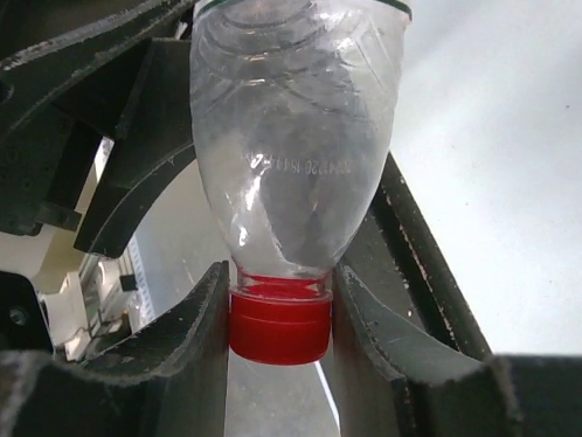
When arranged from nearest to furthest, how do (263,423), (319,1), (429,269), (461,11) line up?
(319,1) < (461,11) < (429,269) < (263,423)

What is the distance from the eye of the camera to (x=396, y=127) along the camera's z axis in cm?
32.7

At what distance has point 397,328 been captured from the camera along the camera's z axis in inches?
3.51

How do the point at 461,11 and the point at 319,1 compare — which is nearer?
the point at 319,1

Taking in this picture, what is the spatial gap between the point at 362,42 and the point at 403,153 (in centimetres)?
21.1

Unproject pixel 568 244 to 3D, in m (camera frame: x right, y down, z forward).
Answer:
(0.148, 0.014, 0.242)

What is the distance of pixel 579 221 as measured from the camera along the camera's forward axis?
238 millimetres

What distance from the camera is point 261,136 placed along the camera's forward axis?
12.4cm

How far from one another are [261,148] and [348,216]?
31mm

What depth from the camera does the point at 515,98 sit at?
260mm

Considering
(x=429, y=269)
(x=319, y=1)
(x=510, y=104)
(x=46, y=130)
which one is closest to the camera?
(x=319, y=1)

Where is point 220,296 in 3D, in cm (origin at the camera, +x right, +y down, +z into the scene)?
(-1.8, 1.9, 11.4)

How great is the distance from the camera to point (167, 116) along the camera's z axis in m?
0.19

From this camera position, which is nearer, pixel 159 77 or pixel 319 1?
pixel 319 1

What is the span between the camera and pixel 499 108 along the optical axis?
0.27 meters

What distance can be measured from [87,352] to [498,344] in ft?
2.94

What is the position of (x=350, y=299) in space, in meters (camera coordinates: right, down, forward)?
(0.014, 0.019, 0.107)

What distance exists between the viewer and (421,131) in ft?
1.02

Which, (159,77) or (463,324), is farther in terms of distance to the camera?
(463,324)

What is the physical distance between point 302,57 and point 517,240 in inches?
7.83

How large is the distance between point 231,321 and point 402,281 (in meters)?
0.22

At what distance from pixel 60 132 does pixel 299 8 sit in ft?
0.36

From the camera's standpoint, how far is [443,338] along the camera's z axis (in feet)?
1.00
